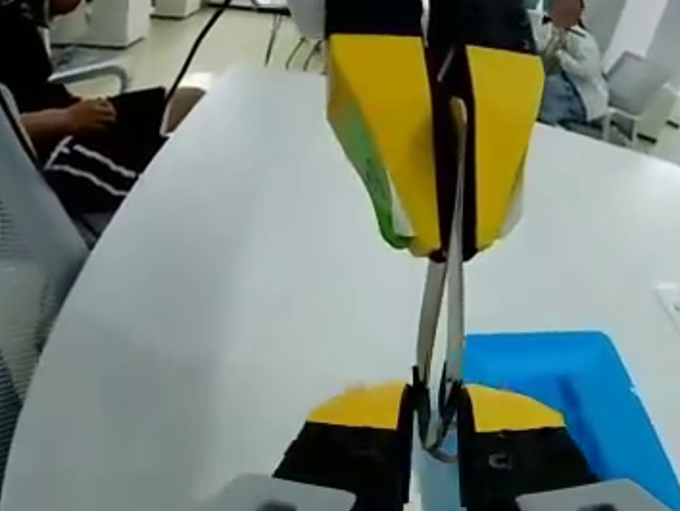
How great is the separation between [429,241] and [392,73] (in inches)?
1.45

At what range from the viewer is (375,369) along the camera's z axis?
0.272 m

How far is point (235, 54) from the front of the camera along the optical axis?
9.087ft

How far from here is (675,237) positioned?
1.531 feet

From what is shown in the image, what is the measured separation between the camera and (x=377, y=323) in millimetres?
302

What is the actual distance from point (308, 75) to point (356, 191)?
0.344m

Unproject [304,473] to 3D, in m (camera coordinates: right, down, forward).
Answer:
(-0.009, 0.042, 0.071)

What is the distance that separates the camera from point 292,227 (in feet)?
1.205

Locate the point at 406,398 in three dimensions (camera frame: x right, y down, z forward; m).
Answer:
(0.015, 0.037, 0.098)

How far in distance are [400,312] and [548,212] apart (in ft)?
0.892

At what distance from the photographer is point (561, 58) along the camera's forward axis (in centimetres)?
178.5

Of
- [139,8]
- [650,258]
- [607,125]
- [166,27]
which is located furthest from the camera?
[166,27]

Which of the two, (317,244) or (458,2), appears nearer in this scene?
(458,2)

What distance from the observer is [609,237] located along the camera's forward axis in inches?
17.26

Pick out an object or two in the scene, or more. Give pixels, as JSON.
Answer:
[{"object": "tweezers", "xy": [440, 291]}]

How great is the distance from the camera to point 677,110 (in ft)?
7.698

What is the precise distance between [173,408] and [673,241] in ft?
2.133

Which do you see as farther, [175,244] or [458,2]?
[175,244]
